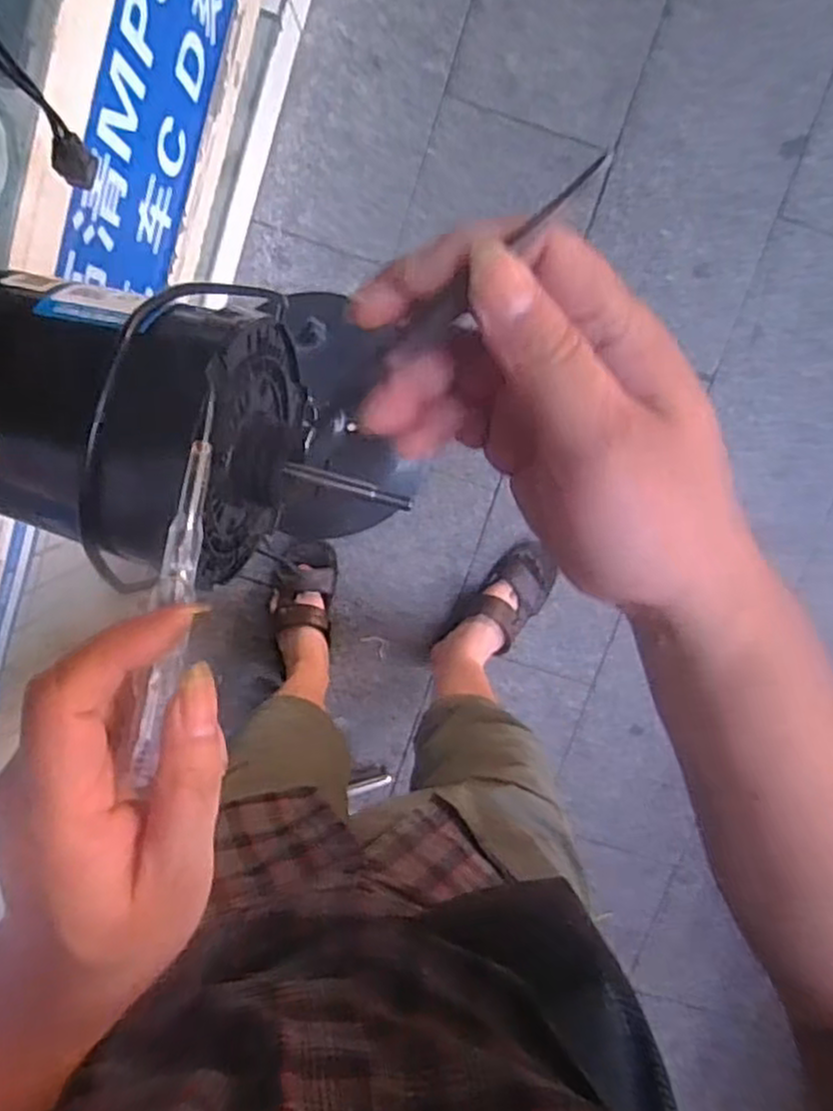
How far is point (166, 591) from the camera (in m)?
0.242
